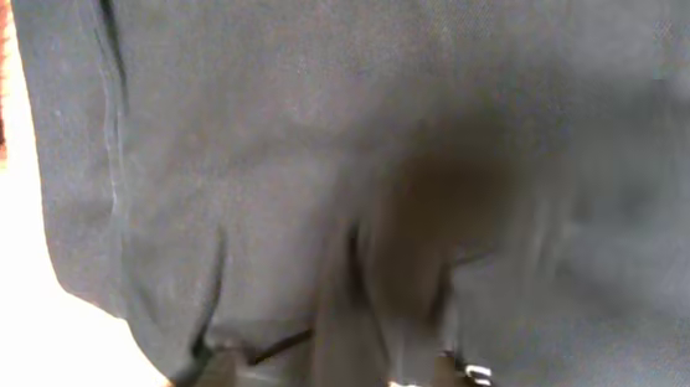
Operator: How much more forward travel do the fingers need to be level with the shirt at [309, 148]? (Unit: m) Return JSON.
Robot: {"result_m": 0.086}
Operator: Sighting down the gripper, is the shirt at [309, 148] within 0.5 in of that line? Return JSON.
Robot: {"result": false}
